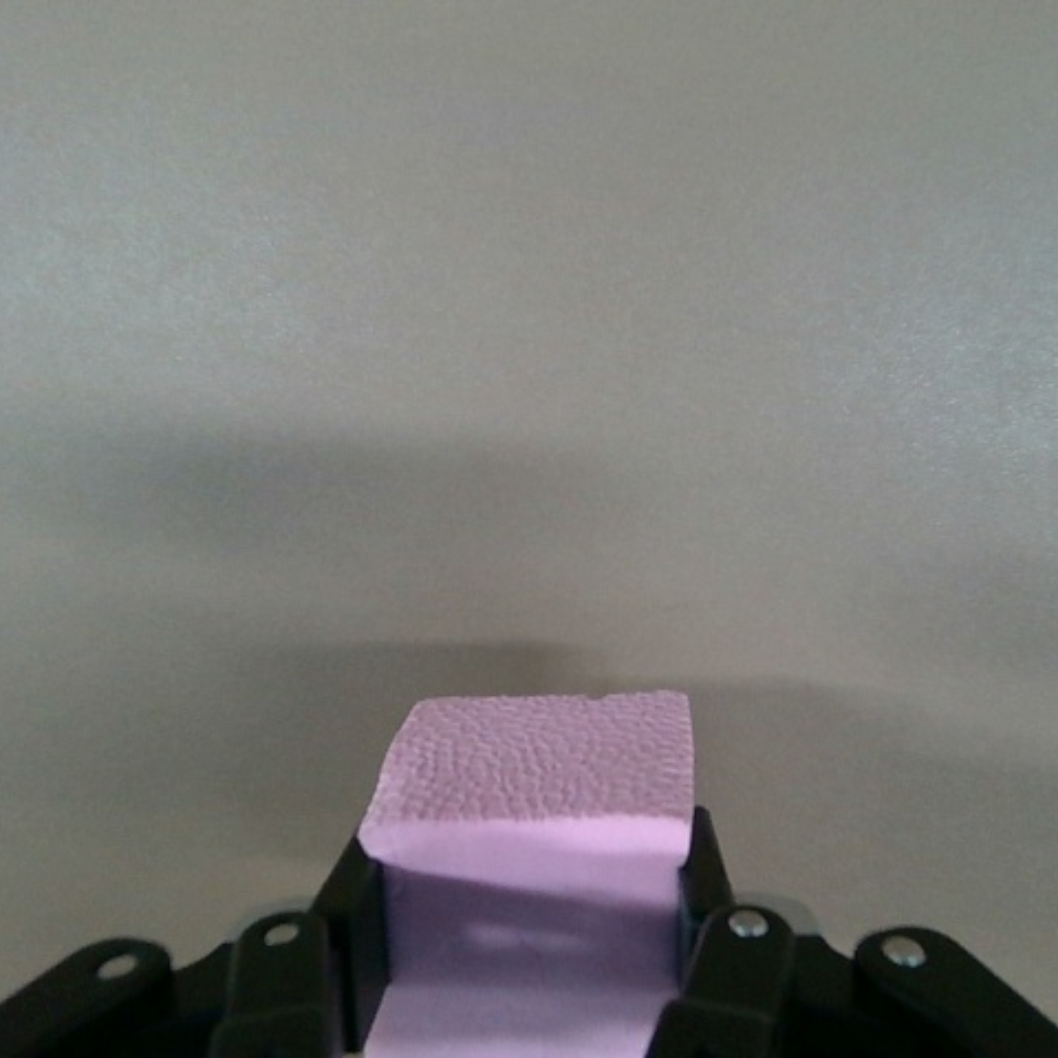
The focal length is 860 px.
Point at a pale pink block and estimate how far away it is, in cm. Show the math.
Position in the image: (527, 821)
Edge pixels: (389, 875), (675, 875)
Apparent size = 675 - 389 = 286 px
True size ≈ 4.6 cm
Depth = focal length * true size / apparent size = 860 * 4.6 / 286 = 13.8 cm
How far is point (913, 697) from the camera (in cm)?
24.3
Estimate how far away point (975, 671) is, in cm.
24.1
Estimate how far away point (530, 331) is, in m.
0.24
